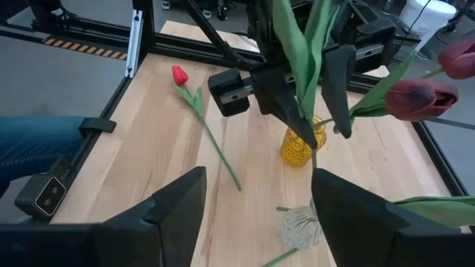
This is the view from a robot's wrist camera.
Which direction, right or left as seen in the image, should the green stem at (292, 251) be nudged to get it closer to the leaf at (376, 93)?
Answer:
right
As the camera sees it, on which side, left or right, is the leaf at (376, 93) free to be touched without a sideways swipe also catching the green stem at (292, 251)?
Answer:
right
A shout from the camera bounces off each object. Which of the leaf at (376, 93) or the green stem at (292, 251) sends its echo back quicker?
Answer:
the leaf
